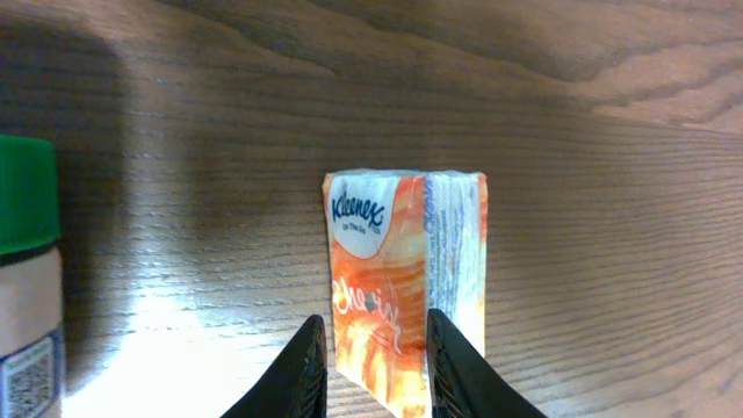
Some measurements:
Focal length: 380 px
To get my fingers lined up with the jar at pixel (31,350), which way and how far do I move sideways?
The arm's lateral step to align the jaws with the jar at pixel (31,350) is 6.7cm to the left.
